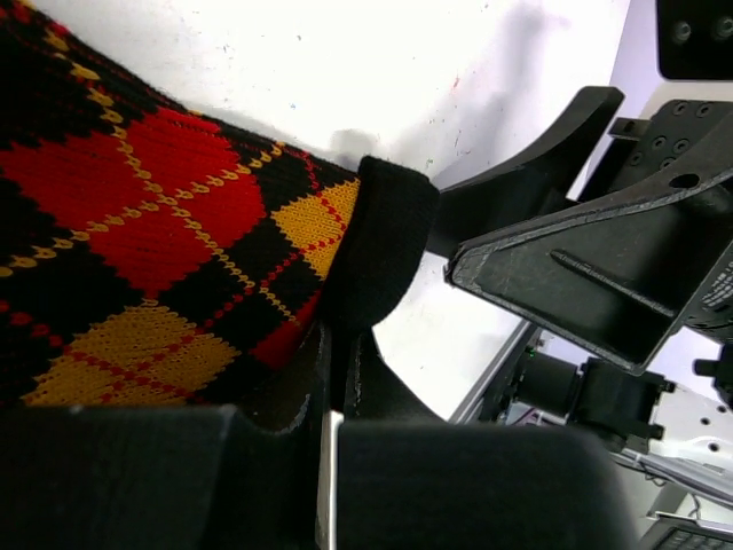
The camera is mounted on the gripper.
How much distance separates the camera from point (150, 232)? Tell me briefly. 0.088 m from the camera.
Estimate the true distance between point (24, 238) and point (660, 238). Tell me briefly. The distance is about 0.176 m.
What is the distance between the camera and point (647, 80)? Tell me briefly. Maybe 0.578 m.
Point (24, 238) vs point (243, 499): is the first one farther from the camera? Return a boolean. true
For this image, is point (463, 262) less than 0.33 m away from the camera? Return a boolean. true
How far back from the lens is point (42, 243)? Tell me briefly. It's roughly 0.074 m from the lens.
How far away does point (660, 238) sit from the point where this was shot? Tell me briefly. Somewhere near 0.152 m.
